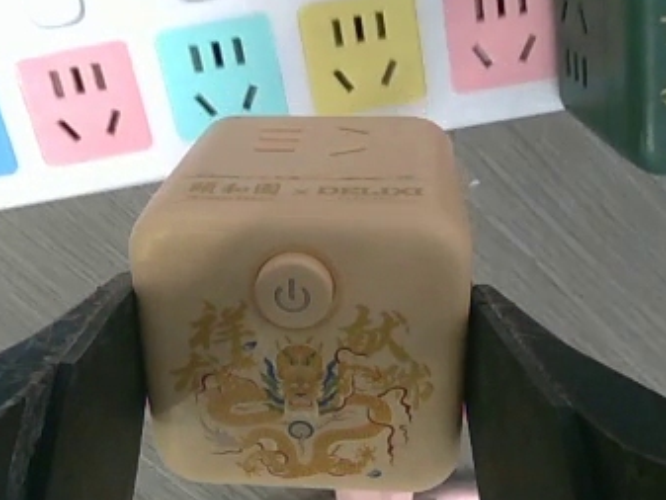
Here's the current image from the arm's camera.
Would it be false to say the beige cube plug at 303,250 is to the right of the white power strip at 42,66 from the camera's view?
no
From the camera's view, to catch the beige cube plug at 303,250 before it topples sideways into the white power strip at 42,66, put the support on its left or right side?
left
